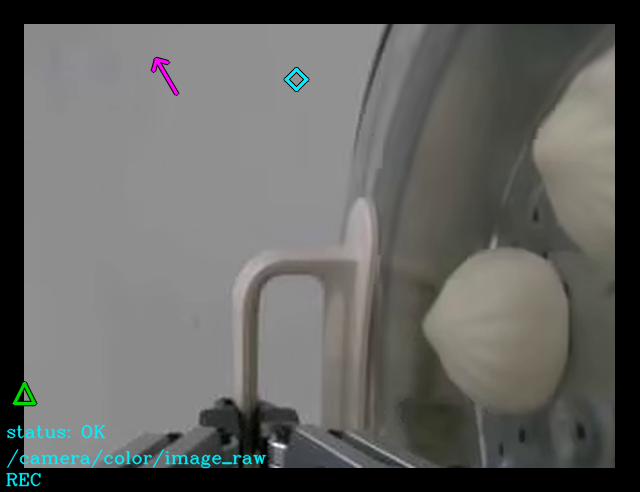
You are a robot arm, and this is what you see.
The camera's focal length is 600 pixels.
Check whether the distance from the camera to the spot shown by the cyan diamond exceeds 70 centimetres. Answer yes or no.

no

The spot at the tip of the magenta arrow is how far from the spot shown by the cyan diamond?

about 12.4 centimetres

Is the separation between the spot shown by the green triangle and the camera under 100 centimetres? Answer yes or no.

yes

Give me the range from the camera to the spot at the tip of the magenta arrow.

about 50.7 centimetres

